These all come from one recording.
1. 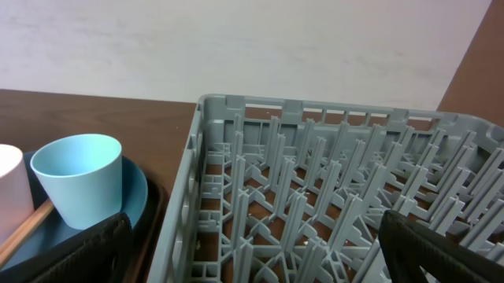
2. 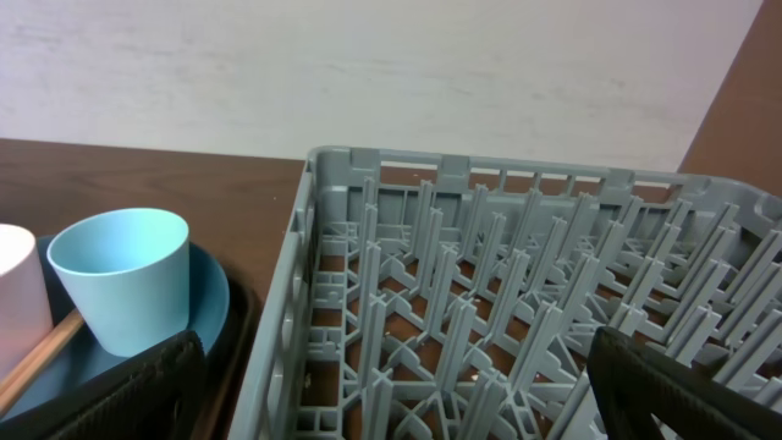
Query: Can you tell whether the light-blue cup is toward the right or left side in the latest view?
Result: Left
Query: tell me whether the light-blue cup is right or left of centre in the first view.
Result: Left
